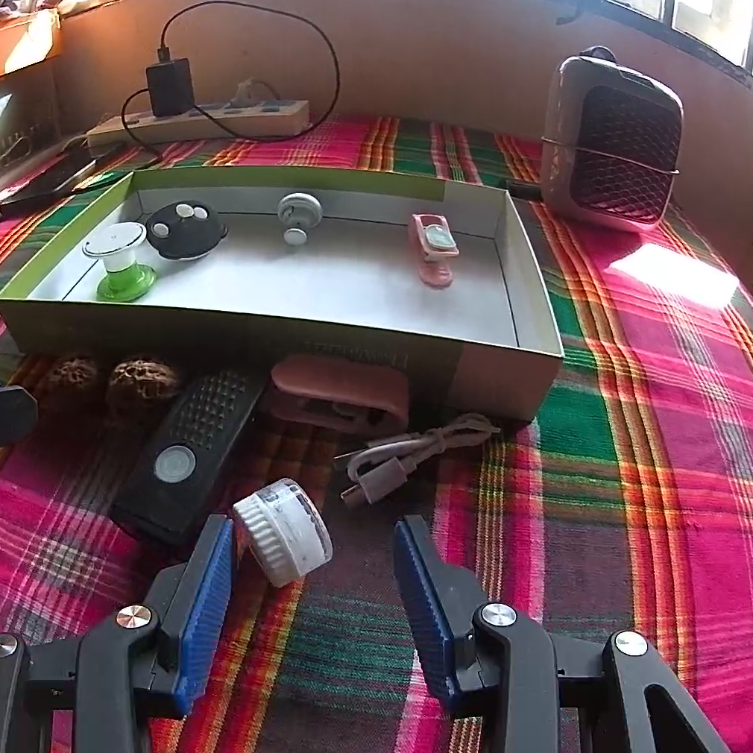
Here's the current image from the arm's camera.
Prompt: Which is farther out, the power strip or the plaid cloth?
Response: the power strip

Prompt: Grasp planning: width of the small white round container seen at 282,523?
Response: 0.020 metres

